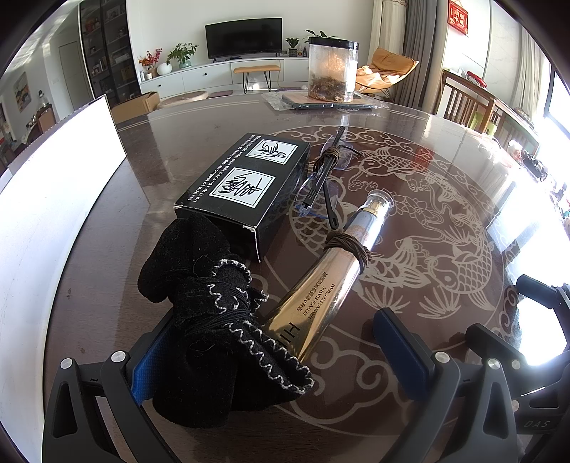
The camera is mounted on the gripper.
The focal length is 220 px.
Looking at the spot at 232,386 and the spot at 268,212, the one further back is the spot at 268,212.
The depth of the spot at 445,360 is 5.7 centimeters.
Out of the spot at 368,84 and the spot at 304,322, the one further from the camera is the spot at 368,84.
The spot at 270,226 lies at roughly 12.9 centimeters from the camera.
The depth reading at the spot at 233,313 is 8.2 centimeters.
